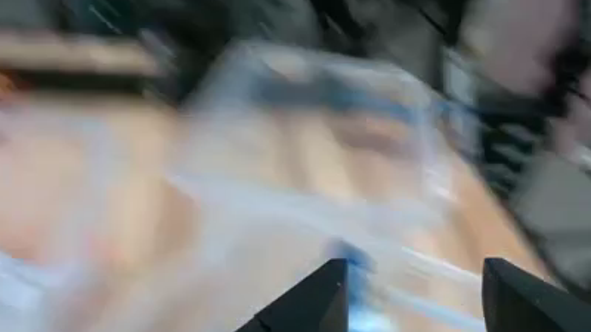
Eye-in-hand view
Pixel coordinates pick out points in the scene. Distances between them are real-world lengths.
- From the spot at pixel (460, 36), how far is the spot at pixel (179, 214)?
- Measured in 3D, the distance from the spot at pixel (460, 36) to the spot at pixel (179, 214) is 0.502m.
- Which one's further back, the spot at pixel (27, 312) or the spot at pixel (464, 158)?
- Of the pair the spot at pixel (27, 312) and the spot at pixel (464, 158), the one farther out is the spot at pixel (464, 158).
- What's the z-distance of the spot at pixel (53, 166) from the camera?
- The camera is separated from the spot at pixel (53, 166) by 0.569m.
- How far is the spot at pixel (513, 278) from the spot at pixel (27, 312)?
- The 3D distance between the spot at pixel (513, 278) and the spot at pixel (27, 312) comes to 0.413m.
- Depth ordering question: the spot at pixel (175, 64) in front of the spot at pixel (179, 214) relative to the camera?
- No
- distance from camera to the spot at pixel (460, 36)?
- The camera is separated from the spot at pixel (460, 36) by 0.731m.
